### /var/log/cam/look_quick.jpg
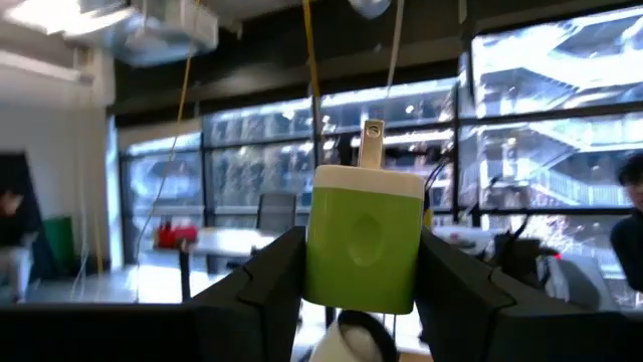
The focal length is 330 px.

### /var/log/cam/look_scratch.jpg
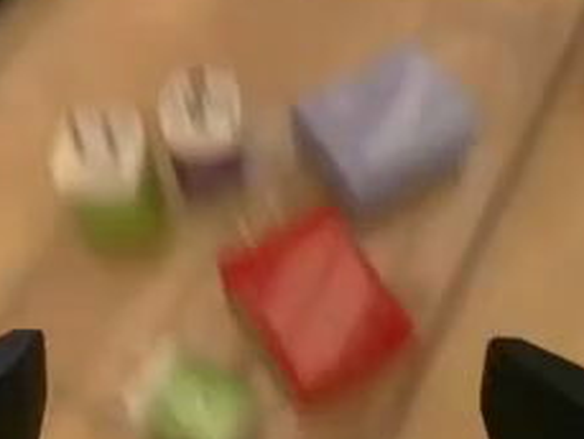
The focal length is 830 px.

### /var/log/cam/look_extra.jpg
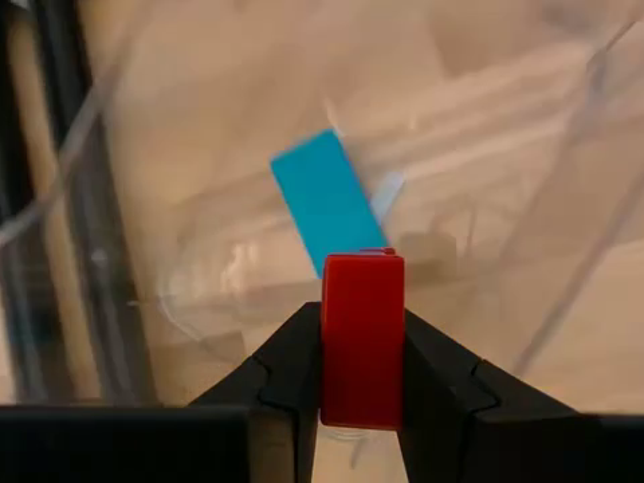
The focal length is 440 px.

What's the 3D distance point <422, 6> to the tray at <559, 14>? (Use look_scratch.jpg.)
That's roughly 0.2 ft.
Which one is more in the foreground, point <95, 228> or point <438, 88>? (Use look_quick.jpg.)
I'd say point <438, 88>.
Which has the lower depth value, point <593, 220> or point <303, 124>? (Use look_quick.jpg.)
Point <593, 220> sits closer.
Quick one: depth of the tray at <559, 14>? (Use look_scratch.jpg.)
1.2 ft.
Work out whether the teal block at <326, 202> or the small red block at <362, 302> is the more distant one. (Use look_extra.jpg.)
It's the teal block.
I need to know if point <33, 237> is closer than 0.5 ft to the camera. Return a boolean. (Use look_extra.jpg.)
False
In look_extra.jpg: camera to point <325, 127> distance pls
Roughly 0.7 ft from the viewpoint.
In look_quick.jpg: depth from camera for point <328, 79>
About 10.9 ft from the camera.
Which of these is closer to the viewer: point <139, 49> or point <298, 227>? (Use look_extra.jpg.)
Point <298, 227>, by the look of it.
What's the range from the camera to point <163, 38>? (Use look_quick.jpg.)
The depth is 10.4 ft.
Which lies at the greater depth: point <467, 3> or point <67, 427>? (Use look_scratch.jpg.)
I think point <467, 3>.
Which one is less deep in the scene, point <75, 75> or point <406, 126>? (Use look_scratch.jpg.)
That's point <406, 126>.
